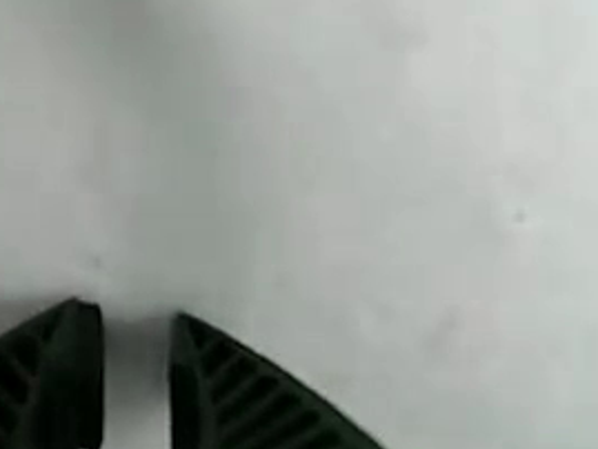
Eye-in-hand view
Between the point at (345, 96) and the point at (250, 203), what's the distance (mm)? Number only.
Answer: 18
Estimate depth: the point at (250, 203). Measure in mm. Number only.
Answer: 128
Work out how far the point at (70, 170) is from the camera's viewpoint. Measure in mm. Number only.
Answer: 122
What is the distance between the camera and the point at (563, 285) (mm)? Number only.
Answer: 141
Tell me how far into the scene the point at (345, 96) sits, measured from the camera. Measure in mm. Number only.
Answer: 124
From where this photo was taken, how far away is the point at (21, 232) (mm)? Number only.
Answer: 125
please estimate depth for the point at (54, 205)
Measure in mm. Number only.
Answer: 124
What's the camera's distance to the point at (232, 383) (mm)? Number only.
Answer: 115
